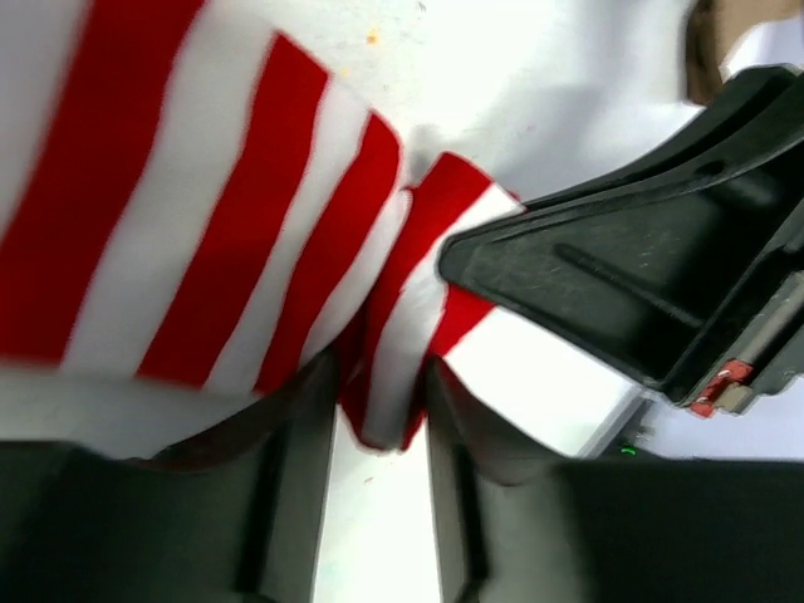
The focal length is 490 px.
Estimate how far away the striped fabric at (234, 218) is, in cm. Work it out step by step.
Physical span ~ 8.7 cm
Edges: (196, 387), (277, 31)
Apparent span = sqrt((277 - 196)**2 + (387 - 31)**2) = 365 px
Depth = focal length * physical span / apparent span = 490 * 8.7 / 365 = 11.7 cm
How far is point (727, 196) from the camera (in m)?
0.137
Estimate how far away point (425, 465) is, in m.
0.227
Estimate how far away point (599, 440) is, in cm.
47.1
